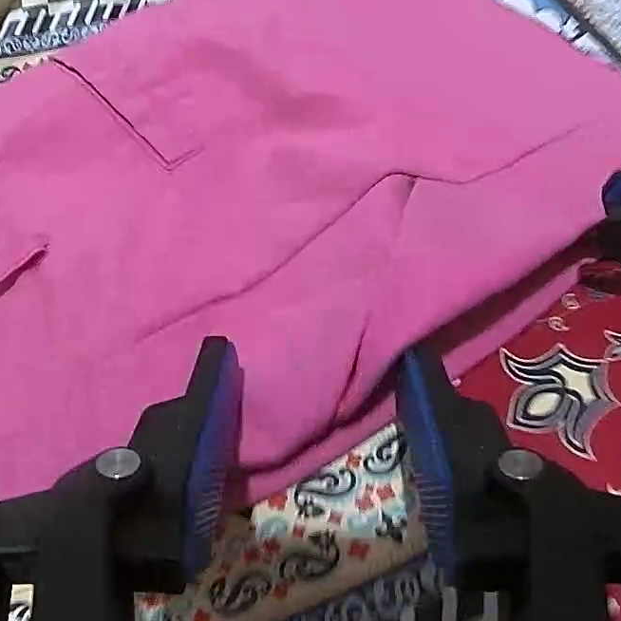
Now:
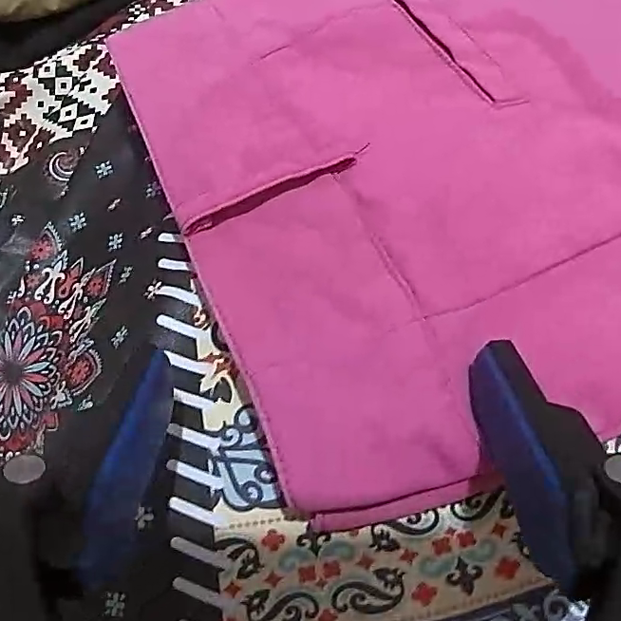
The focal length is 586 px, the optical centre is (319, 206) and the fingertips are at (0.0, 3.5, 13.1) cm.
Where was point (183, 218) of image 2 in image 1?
out of view
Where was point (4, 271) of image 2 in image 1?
out of view
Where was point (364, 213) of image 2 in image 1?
[57, 302]
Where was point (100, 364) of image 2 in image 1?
out of view
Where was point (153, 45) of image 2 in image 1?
out of view
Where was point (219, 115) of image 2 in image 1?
out of view
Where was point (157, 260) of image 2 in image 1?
out of view
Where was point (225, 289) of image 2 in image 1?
out of view
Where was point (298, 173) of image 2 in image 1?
[2, 277]
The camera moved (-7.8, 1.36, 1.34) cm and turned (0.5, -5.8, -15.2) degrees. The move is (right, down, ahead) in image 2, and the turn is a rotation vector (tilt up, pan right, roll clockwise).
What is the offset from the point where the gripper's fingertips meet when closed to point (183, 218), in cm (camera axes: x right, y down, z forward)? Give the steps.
In image 1: out of view, so can't triangulate
Estimated depth ≈ 15.4 cm
Right of the camera = (x − centre x) × depth ÷ focal length = (183 − 319) × 15.4 ÷ 586 = -3.6 cm
Down from the camera = (y − centre y) × depth ÷ focal length = (218 − 206) × 15.4 ÷ 586 = 0.3 cm
From the fingertips = (right, down, depth) − fingertips = (-3.6, 0.3, 15.4) − (0.0, 3.5, 13.1) = (-3.6, -3.2, 2.3) cm
If I closed now, would that point be between the fingertips? no
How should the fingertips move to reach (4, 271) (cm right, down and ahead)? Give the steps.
In image 1: out of view, so can't triangulate
Estimated depth ≈ 21.0 cm
Right of the camera ≈ -12.7 cm
Down from the camera ≈ 2.6 cm
From the fingertips = (right, down, depth) − fingertips = (-12.7, 2.6, 21.0) − (0.0, 3.5, 13.1) = (-12.7, -0.9, 7.9) cm
If I closed now, would that point be between the fingertips? no
